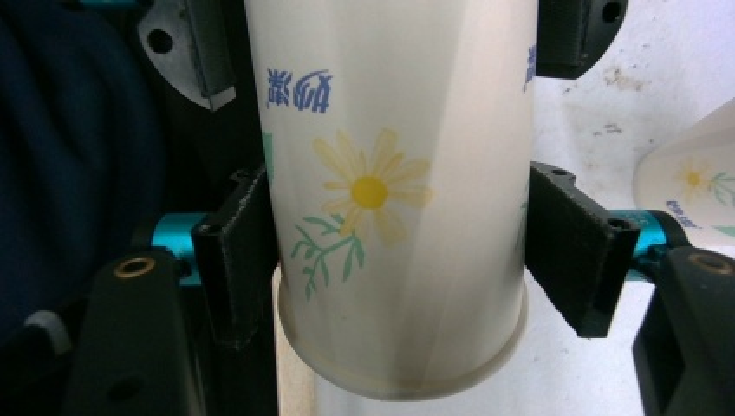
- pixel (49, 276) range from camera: 20.4 cm
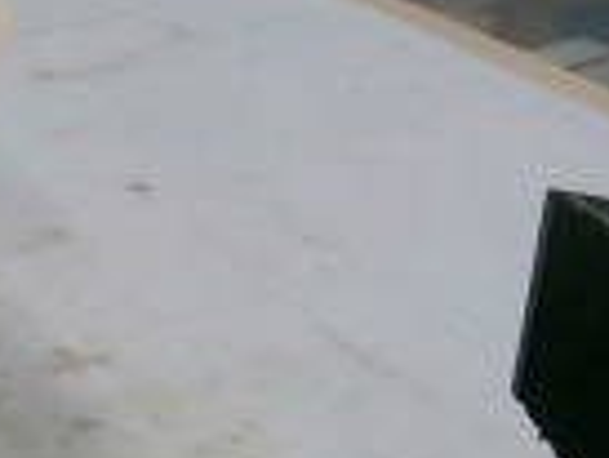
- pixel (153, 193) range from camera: 41.5 cm
